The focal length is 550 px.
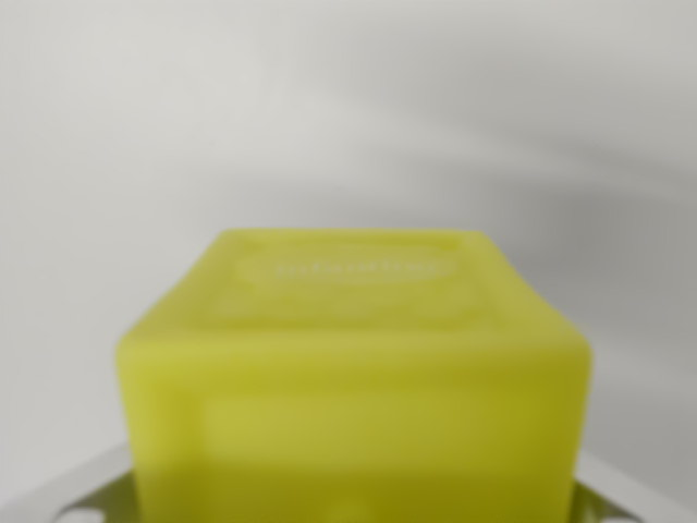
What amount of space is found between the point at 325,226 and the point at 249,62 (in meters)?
0.092

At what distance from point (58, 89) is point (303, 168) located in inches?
5.12

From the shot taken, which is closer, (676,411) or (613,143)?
(613,143)

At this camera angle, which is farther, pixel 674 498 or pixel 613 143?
pixel 674 498

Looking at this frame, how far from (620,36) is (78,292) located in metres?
0.320

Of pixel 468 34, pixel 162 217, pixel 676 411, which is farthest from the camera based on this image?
pixel 676 411

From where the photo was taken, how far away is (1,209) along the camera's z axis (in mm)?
301

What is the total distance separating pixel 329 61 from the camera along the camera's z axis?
0.281 metres

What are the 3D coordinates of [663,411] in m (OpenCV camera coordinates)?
(0.186, 0.090, 0.338)

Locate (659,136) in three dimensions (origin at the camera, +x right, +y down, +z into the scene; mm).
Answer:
(159, -66, 292)

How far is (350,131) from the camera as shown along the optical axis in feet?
0.955

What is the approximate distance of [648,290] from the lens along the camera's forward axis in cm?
31.6

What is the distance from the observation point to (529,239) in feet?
1.010

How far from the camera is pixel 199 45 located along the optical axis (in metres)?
0.279

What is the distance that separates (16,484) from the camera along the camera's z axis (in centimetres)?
35.1

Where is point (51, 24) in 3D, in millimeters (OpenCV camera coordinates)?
(-152, -119, 276)

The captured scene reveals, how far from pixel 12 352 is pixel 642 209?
36.7 centimetres

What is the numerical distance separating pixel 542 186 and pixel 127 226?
0.747 feet

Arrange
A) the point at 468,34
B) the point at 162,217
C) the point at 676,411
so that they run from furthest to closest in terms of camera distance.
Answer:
1. the point at 676,411
2. the point at 162,217
3. the point at 468,34

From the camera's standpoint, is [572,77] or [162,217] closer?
[572,77]

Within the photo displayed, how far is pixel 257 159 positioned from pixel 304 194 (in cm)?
3.1

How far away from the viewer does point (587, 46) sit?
0.916 ft

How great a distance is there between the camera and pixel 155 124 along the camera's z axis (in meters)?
0.290
